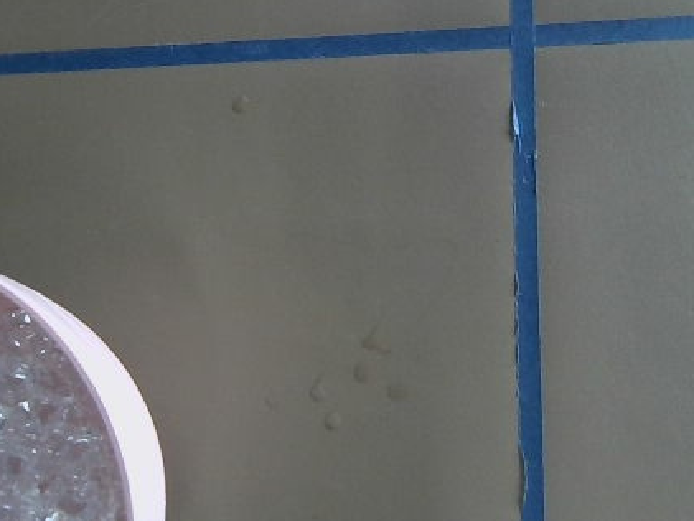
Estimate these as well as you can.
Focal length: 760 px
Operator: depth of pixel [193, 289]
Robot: 35.7 centimetres
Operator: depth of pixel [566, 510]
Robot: 32.5 centimetres
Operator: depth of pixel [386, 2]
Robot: 34.7 centimetres
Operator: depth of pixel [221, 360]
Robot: 35.4 centimetres
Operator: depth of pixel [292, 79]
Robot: 35.3 centimetres
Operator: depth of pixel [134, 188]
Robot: 36.4 centimetres
